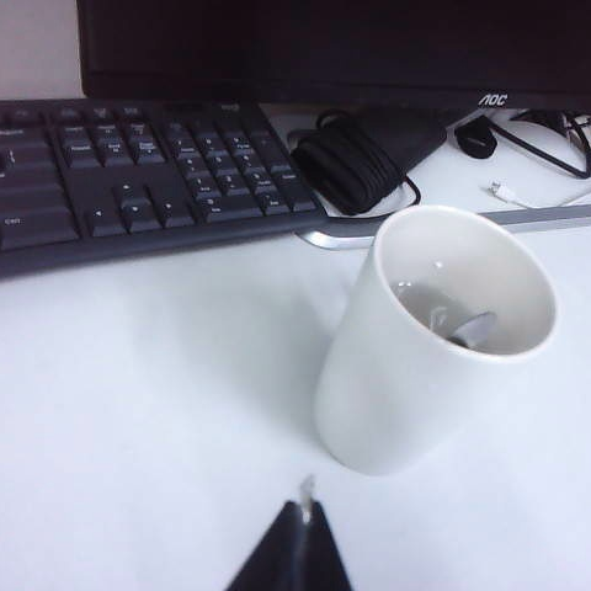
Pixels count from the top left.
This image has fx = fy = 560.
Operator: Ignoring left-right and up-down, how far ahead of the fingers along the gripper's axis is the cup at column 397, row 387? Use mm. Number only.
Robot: 111
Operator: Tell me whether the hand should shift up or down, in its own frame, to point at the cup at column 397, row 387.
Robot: down
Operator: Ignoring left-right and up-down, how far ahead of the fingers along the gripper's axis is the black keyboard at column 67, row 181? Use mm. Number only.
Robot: 245
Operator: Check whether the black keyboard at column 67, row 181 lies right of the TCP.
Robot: No.
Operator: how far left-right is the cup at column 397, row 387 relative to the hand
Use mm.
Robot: 23 to the right
